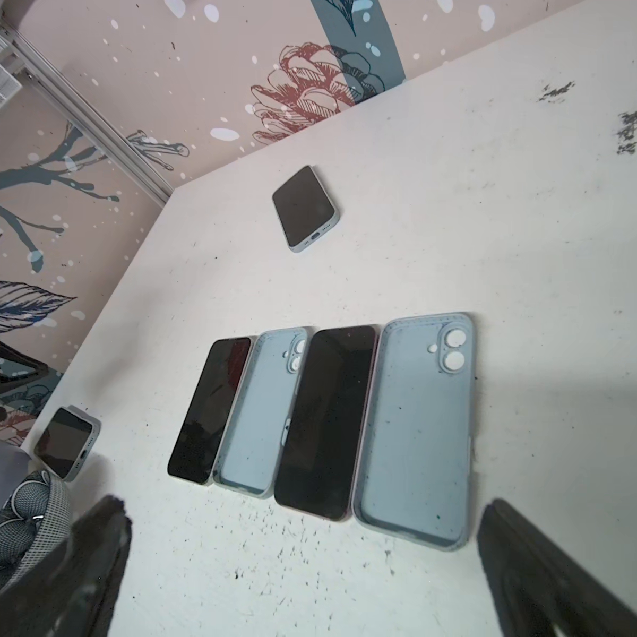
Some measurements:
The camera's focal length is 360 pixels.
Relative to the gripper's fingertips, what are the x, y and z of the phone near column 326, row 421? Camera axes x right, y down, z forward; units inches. (0.7, 1.3, 8.0)
